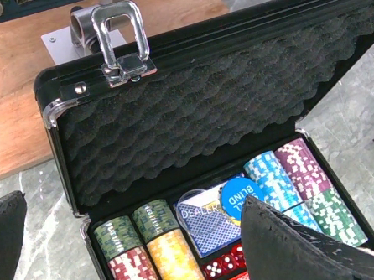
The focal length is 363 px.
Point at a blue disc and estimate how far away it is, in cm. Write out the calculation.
Pixel: (235, 193)
Endpoints: (224, 209), (254, 181)
Size in pixels = sqrt((254 - 224)**2 + (209 - 181)**2) = 41 px
Actual size ~ 4.8 cm
Distance from the camera = focal length * actual size / size in pixels = 363 * 4.8 / 41 = 42.5 cm
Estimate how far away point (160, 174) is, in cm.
39.5
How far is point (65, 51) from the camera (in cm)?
47.7
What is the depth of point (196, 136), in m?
0.36
